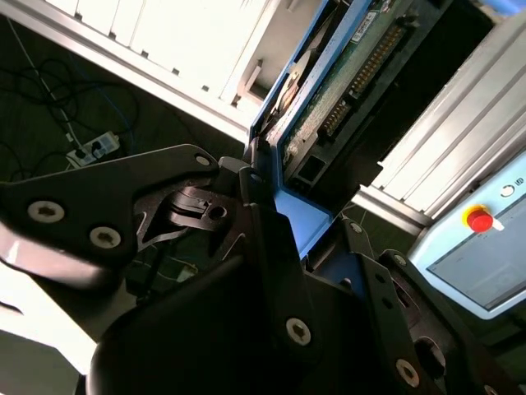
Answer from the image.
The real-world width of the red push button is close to 3 centimeters.
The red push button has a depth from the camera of 43 centimeters.
